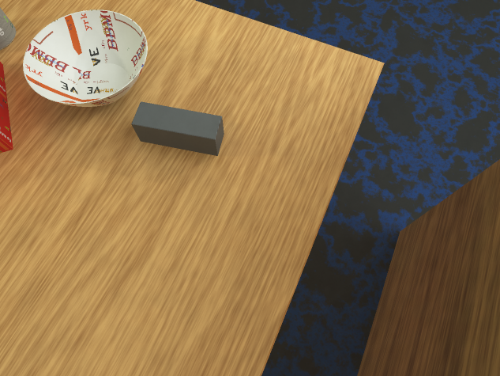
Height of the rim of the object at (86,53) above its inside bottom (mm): 63 mm
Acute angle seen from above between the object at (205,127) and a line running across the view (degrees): 12°
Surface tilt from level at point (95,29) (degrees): 55°
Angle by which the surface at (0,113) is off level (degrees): 90°
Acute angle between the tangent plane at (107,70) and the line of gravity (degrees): 90°
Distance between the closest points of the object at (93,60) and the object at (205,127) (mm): 24 mm
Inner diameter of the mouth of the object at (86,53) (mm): 173 mm
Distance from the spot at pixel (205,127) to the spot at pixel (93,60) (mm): 250 mm
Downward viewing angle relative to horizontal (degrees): 66°
